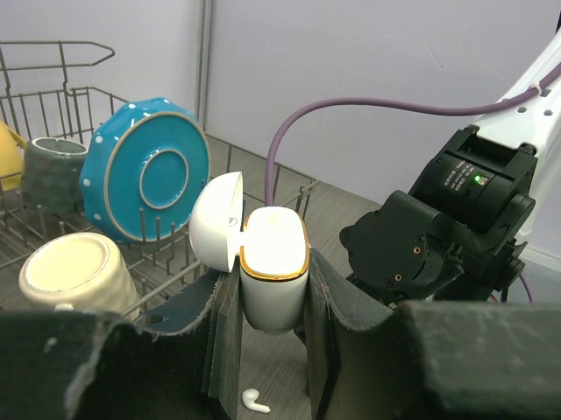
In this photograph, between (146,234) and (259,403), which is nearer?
(259,403)

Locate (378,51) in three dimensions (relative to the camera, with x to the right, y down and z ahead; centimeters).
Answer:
(20.6, -34.2, 72.6)

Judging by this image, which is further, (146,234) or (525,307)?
(146,234)

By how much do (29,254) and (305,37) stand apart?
2.276 ft

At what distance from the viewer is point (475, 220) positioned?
263mm

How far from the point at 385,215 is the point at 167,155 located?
300 millimetres

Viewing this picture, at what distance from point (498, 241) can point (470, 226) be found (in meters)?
0.023

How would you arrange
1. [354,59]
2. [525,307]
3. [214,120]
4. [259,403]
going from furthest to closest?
[214,120], [354,59], [259,403], [525,307]

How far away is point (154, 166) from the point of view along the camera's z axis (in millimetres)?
422

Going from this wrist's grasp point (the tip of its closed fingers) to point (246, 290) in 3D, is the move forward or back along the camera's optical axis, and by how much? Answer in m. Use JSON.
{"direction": "back", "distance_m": 0.040}

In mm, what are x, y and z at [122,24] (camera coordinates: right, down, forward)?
(-329, -389, 704)

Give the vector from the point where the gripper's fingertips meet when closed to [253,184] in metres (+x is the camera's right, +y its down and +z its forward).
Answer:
(-0.059, -0.081, 0.627)

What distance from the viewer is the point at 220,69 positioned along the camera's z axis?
3.065ft

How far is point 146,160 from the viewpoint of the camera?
1.334 feet

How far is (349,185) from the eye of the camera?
2.831ft

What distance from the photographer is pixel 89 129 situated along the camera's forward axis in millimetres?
676

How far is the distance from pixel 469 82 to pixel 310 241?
442mm

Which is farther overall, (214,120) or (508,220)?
(214,120)

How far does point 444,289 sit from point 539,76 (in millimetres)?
310

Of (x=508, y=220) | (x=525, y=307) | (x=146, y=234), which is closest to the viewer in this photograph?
(x=525, y=307)

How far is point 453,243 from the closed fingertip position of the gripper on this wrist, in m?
0.179

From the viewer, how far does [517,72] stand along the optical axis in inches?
24.61

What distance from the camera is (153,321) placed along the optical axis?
70mm

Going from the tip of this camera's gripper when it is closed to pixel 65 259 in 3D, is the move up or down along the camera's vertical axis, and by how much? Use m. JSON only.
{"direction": "down", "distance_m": 0.025}

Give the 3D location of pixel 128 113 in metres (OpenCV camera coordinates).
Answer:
(-0.170, -0.110, 0.380)

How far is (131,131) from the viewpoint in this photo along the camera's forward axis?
0.377 metres

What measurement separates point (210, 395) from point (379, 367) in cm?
4.1
